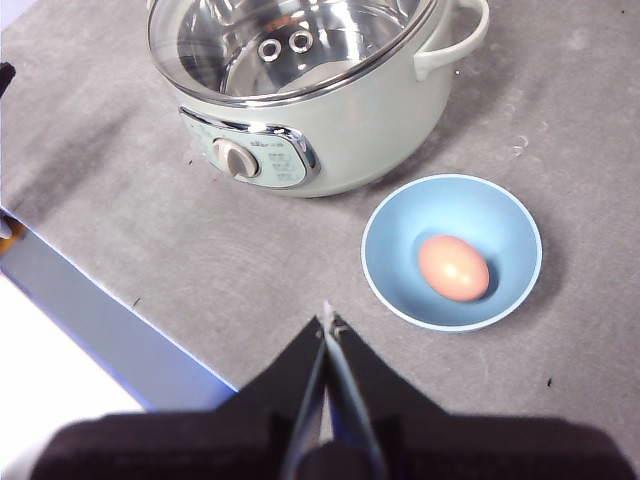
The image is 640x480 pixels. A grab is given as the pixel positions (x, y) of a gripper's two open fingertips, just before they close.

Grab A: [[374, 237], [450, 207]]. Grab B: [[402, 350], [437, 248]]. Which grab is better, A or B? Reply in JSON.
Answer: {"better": "B", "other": "too_narrow"}

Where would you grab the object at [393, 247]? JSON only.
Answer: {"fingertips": [[353, 261], [443, 263]]}

